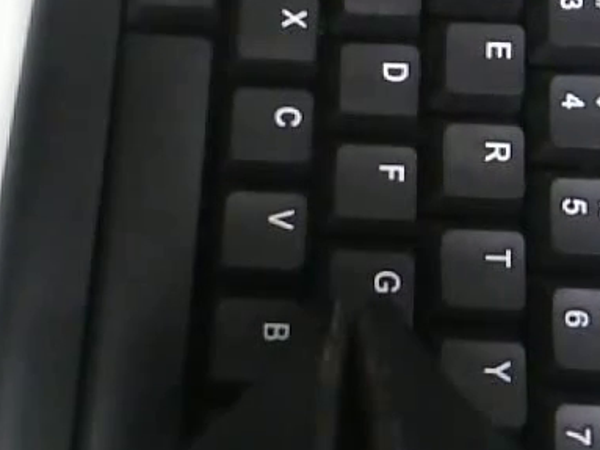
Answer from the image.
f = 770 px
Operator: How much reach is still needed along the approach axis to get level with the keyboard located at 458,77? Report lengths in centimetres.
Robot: The forward offset of the keyboard located at 458,77 from the gripper's fingertips along the approach axis is 3.6 centimetres.
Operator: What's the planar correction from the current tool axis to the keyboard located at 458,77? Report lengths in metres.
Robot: The sideways and vertical offset from the gripper's axis to the keyboard located at 458,77 is 0.020 metres to the right and 0.042 metres up.
